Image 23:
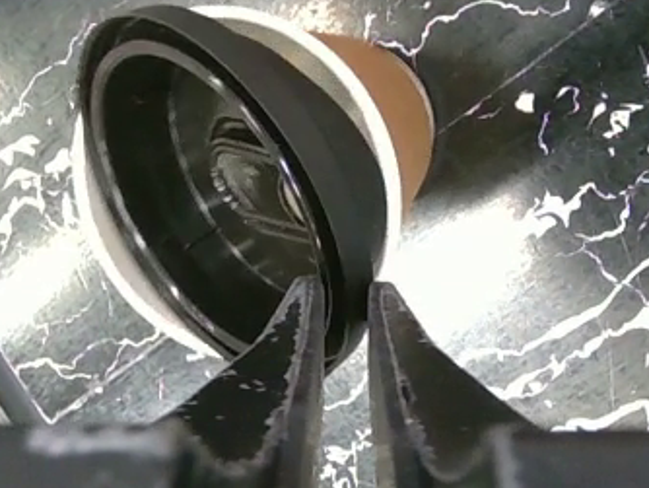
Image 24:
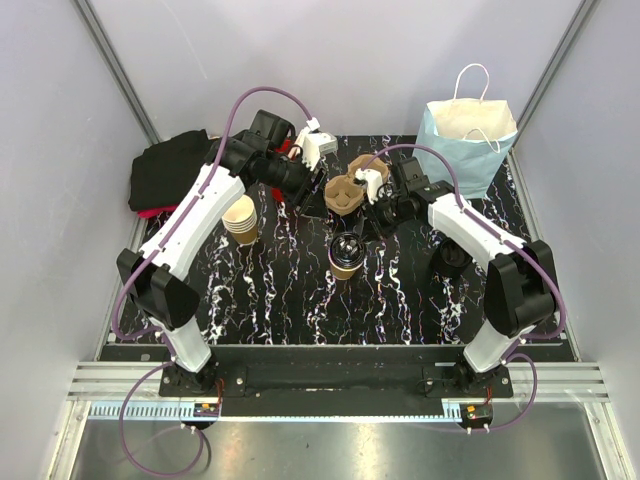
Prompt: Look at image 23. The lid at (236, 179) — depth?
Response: 18.7 cm

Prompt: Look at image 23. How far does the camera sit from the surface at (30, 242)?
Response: 33.9 cm

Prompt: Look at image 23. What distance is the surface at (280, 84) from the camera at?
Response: 14.9 cm

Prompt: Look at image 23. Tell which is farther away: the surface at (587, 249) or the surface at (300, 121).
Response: the surface at (587, 249)

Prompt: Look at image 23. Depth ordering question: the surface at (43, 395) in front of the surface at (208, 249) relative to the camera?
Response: no

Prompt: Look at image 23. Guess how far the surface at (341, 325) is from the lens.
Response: 15.2 cm

